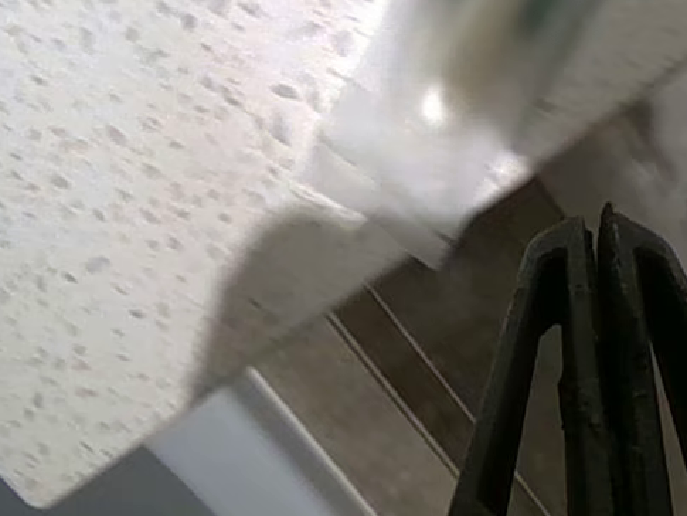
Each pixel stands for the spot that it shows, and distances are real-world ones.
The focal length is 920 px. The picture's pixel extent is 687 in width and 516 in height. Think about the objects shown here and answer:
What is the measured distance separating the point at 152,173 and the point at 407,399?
1.078ft

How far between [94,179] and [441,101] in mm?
93

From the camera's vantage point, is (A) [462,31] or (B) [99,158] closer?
(A) [462,31]

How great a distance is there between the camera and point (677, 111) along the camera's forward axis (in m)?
0.930

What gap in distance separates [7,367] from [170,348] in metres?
0.050

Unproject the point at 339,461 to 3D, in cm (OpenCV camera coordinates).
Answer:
(-0.1, 12.0, 55.5)

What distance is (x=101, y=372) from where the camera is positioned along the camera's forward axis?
0.887ft

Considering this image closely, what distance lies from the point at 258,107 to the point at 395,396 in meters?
0.333

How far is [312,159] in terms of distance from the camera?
230 millimetres

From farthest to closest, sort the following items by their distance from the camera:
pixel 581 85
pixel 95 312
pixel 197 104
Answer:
pixel 95 312
pixel 197 104
pixel 581 85

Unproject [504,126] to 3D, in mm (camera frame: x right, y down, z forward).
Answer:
(37, -30, 211)

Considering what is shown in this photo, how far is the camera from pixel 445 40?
21.0 centimetres

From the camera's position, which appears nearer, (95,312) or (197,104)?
(197,104)

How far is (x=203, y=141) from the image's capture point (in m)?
0.238

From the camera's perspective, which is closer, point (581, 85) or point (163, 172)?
point (581, 85)

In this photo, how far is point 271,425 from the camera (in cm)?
54.3

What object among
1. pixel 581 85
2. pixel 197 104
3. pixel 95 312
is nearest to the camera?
pixel 581 85

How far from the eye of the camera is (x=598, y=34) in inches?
7.84

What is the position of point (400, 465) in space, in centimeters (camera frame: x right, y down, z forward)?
(3.4, 12.1, 54.3)

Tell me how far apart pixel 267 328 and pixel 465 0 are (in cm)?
9.8

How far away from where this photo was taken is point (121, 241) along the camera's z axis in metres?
0.255

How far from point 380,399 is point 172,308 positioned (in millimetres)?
296

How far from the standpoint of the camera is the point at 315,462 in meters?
0.551
